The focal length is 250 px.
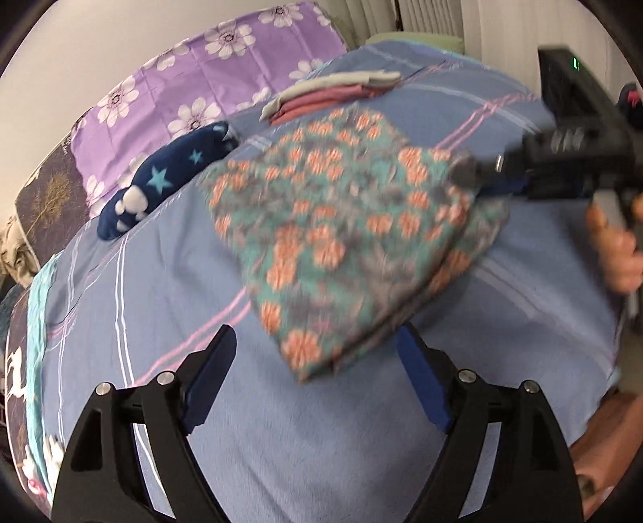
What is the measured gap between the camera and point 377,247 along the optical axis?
164mm

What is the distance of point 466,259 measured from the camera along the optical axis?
0.518 ft

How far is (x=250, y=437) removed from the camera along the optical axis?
12.9 centimetres

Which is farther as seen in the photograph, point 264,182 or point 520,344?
point 264,182

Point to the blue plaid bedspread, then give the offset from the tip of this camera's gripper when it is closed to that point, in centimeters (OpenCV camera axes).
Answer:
(160, 281), offset (-18.4, -1.2, 11.4)

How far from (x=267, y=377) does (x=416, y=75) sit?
76.7cm

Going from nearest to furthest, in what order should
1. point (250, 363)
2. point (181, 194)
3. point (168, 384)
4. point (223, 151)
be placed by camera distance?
point (168, 384), point (250, 363), point (181, 194), point (223, 151)

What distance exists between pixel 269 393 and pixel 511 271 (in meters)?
0.198

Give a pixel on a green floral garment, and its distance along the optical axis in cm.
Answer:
[342, 225], 18.5 cm

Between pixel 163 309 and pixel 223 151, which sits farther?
pixel 223 151

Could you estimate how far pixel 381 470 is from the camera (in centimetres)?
10.0

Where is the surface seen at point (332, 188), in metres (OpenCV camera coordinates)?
(0.012, -0.068, 0.223)

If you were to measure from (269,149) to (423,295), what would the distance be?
271 millimetres

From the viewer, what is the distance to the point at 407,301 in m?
0.148

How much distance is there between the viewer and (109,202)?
1.326 ft

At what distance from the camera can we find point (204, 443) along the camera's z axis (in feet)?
0.428

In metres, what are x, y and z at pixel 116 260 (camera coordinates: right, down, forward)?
(-0.349, -0.003, 0.322)

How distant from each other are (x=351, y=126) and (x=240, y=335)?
25.3cm

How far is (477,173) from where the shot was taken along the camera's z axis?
0.444 feet
